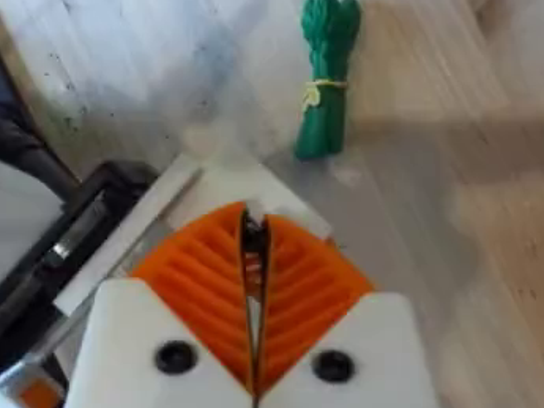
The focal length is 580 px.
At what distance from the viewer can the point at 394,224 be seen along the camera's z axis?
37.4cm

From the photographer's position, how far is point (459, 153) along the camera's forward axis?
36.4cm

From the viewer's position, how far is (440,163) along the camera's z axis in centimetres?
36.6

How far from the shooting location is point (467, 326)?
37.3cm

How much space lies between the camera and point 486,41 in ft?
1.170

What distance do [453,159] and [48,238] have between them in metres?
0.255

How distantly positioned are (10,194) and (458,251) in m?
0.275

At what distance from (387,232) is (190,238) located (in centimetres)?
23.5

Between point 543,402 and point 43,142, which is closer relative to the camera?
point 543,402

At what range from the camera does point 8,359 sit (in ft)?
0.704

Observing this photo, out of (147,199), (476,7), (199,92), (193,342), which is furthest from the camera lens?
(199,92)

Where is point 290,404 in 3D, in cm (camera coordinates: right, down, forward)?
(0.4, 3.9, 11.2)

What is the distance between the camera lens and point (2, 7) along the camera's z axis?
40.0cm

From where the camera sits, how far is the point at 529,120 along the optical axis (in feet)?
1.171

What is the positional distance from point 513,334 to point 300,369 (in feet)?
0.958

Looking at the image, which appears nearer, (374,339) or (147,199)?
(374,339)

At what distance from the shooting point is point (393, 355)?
0.409ft

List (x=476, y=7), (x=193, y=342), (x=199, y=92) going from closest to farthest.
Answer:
(x=193, y=342) → (x=476, y=7) → (x=199, y=92)

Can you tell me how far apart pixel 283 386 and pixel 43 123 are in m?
0.345

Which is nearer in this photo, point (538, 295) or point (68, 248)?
point (68, 248)

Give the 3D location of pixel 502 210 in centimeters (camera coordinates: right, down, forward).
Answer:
(14.1, 0.4, 36.4)

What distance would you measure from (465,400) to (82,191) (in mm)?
292

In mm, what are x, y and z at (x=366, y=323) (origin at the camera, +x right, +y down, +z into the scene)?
(22, 28, 133)
